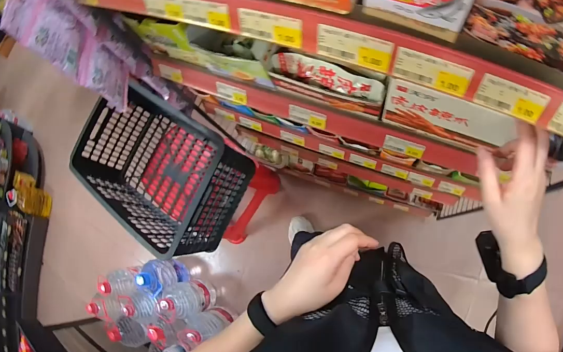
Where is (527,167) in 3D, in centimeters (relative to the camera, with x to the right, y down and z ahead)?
(21.8, 0.2, 22.6)

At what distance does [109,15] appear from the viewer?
1.455 feet

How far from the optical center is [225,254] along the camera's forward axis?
1.418 m

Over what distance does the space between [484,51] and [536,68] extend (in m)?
0.045

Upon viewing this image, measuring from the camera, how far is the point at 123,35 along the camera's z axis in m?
0.493

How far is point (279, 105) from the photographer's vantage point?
498 mm

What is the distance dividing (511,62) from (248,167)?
82.3 centimetres

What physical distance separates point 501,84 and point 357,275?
1.056 feet

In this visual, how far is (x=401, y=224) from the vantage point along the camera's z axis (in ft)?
4.301

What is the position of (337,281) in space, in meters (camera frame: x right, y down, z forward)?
(0.056, 0.117, 0.335)

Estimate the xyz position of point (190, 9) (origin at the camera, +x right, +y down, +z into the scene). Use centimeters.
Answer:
(-9.6, -15.5, 27.3)

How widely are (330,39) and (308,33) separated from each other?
2.0cm

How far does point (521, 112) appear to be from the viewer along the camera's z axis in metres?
0.197

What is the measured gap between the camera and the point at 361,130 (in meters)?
0.460

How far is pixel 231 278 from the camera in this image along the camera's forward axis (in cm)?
140.6

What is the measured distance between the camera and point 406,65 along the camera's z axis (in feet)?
0.718
